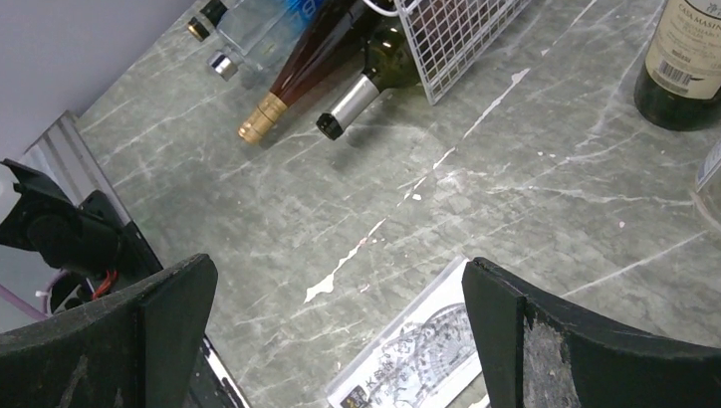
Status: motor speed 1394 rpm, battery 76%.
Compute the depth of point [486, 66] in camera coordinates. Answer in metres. 0.462 metres.
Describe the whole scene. A grey marbled surface with pale veins holds several bottles, some lying down beside a white wire rack and one standing at the right. A flat white rectangular item lies near the bottom, between two dark gripper fingers. A black device with some wiring is visible at the left edge.
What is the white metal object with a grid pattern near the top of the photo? It is a white wire basket or rack.
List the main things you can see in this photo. Bottles, a white wire rack, a flat white rectangular item, a marbled grey surface, black gripper fingers and a black device at the left.
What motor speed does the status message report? The reported motor speed is 1394 rpm.
